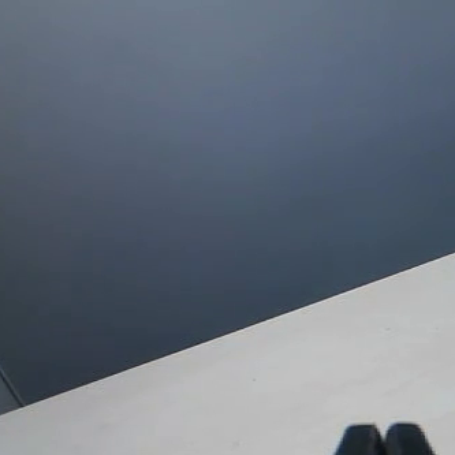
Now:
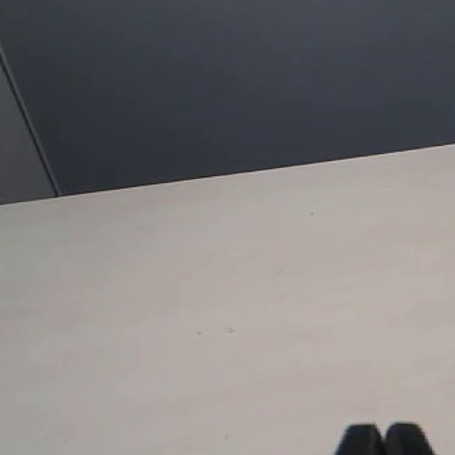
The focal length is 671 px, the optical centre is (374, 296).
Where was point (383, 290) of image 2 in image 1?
[327, 443]
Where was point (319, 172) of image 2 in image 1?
[255, 334]
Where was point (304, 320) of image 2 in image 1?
out of view
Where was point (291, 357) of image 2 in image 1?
out of view
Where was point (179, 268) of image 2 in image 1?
out of view
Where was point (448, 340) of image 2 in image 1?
out of view
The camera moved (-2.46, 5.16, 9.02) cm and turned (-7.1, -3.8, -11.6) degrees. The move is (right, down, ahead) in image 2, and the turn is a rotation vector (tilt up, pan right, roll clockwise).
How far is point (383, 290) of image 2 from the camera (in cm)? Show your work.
In image 1: (327, 443)
Lens distortion: small
Without the rotation = (327, 443) rotated by (7.1, 3.8, 11.6) degrees = (352, 350)
Shift in y = 350 − 290 = 60 px
Pixels from centre = 350 − 296 = 54 px
Depth = (focal length × move down − pixels from centre × move ahead) / shift = (671 × 5.16 − 54 × 9.02) / 60 = (3462.36 − 487.08) / 60 = 2975.28 / 60 = 49.6 cm
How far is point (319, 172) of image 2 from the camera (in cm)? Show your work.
In image 1: (255, 334)
Lens distortion: small
Without the rotation = (255, 334) rotated by (7.1, 3.8, 11.6) degrees = (303, 231)
Shift in y = 231 − 172 = 59 px
Pixels from centre = 231 − 296 = -65 px
Depth = (focal length × move down − pixels from centre × move ahead) / shift = (671 × 5.16 − (-65) × 9.02) / 59 = (3462.36 − (-586.3)) / 59 = 4048.66 / 59 = 68.6 cm
